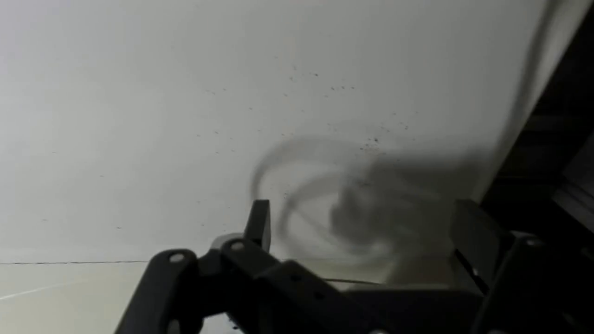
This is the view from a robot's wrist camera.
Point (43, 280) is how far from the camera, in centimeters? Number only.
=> 37.8
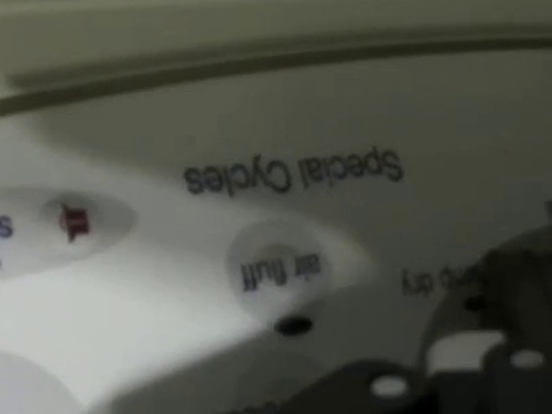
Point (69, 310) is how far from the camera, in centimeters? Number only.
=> 15.0
